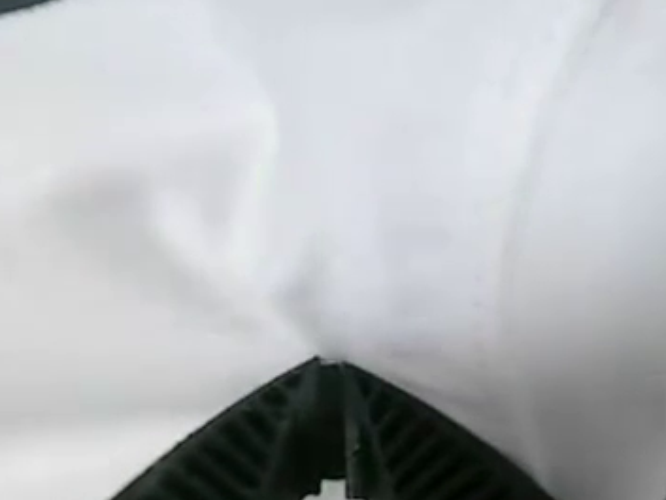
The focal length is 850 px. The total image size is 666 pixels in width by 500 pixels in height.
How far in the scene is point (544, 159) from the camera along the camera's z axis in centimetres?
10.7

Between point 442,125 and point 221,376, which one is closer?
point 442,125

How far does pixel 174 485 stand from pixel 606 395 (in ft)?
0.198

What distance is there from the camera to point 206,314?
0.125 m

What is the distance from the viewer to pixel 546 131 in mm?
106

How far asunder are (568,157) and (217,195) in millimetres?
46

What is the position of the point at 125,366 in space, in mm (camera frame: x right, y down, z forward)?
(-31, 18, 131)

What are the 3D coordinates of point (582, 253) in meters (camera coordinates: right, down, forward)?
(0.033, 0.000, 0.111)

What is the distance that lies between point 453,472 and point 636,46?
0.185 ft

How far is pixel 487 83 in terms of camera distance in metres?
0.105

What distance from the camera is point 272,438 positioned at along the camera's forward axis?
0.362ft

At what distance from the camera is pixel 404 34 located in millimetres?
105

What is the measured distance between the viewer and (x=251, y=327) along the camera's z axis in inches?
4.91

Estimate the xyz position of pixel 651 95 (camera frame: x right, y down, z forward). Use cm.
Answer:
(3.9, -1.9, 10.3)

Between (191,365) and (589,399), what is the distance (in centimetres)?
5.8

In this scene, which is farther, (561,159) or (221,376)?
(221,376)

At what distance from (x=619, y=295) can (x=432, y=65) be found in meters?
0.040

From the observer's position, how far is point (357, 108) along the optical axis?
0.358 feet

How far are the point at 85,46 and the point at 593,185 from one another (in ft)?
0.216

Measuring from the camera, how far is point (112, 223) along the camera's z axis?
120 mm
